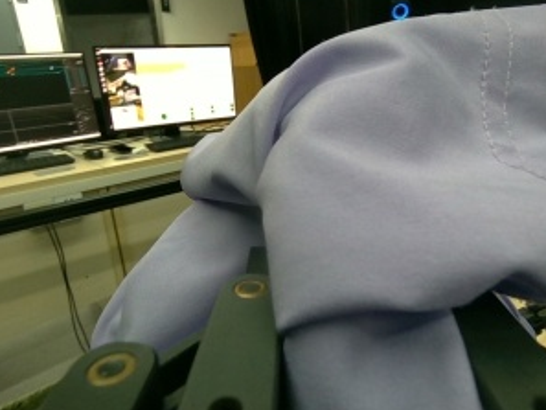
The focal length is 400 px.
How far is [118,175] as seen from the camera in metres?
1.43

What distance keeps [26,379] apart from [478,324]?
5.900 ft

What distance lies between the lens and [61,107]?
163.3 centimetres

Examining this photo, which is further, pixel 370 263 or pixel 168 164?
pixel 168 164

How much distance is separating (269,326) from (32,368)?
5.928ft

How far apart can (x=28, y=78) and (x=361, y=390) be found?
182.6 cm

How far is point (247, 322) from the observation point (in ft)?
0.23

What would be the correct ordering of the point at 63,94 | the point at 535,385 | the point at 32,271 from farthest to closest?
the point at 63,94 → the point at 32,271 → the point at 535,385

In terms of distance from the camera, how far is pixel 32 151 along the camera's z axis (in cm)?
161.3

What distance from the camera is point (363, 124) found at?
2.96 inches

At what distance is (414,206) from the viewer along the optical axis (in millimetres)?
66

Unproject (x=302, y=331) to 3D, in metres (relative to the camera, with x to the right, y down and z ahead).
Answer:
(0.005, 0.021, 0.066)

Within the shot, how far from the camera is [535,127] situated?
8.2 centimetres

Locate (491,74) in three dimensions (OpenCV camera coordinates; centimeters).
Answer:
(4.8, -2.8, 8.4)

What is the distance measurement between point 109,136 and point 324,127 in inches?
73.06

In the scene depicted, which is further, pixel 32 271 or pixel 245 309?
pixel 32 271

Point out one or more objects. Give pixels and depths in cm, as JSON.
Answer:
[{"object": "shirt", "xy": [420, 192], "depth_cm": 6.8}]

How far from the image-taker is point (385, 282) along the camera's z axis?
6.2cm
